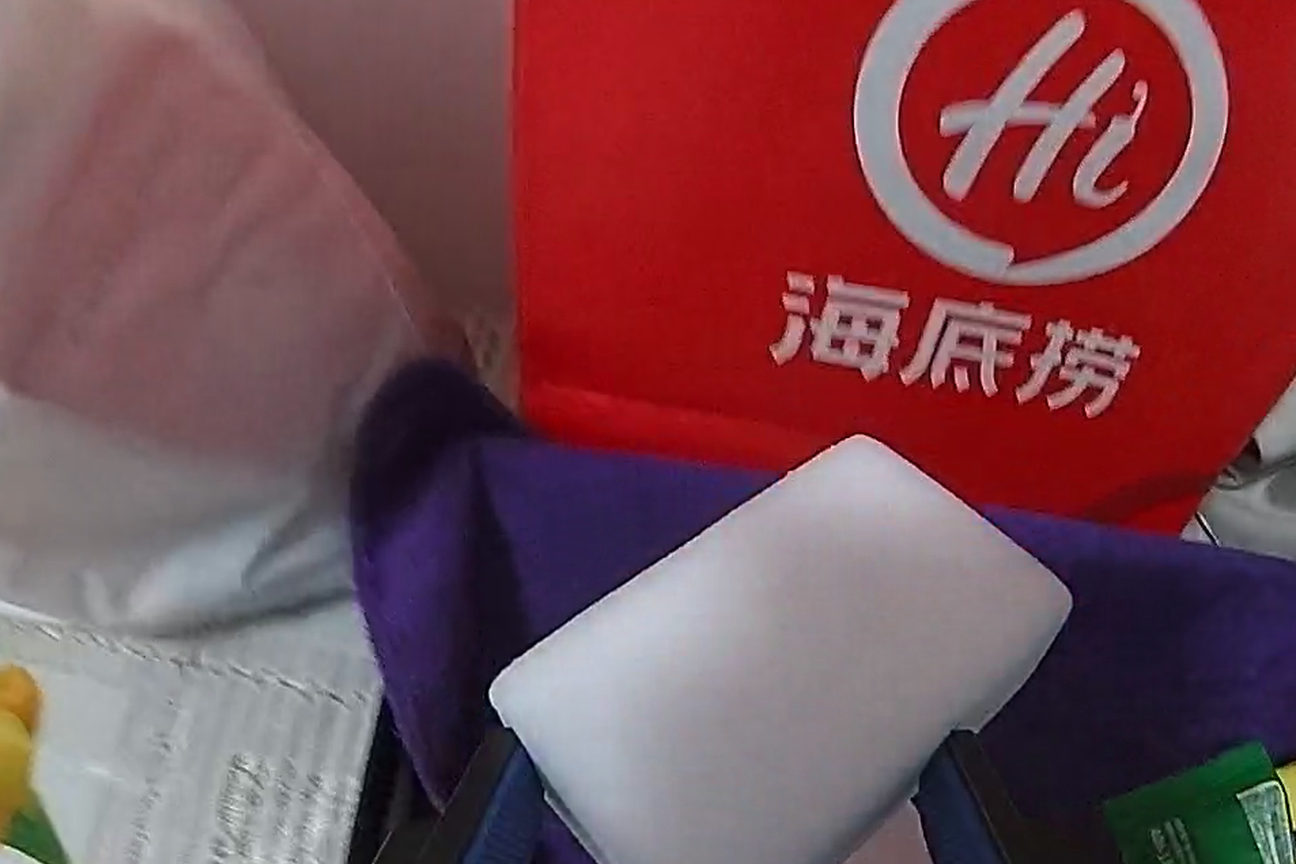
Prompt: If I drew a straight line from the white Miniso plastic bag at (60, 310) to the white foam sponge block at (732, 716), how long would it be?
A) 13.5cm
B) 7.1cm
Response: A) 13.5cm

Prompt: Of the red paper bag at (1004, 15) and the white foam sponge block, which has the smaller depth?
A) the red paper bag
B) the white foam sponge block
Response: B) the white foam sponge block

Prompt: Need depth of the white Miniso plastic bag at (60, 310) from the camera.
A) 10.9cm
B) 4.3cm
C) 17.3cm
D) 6.8cm
Response: A) 10.9cm

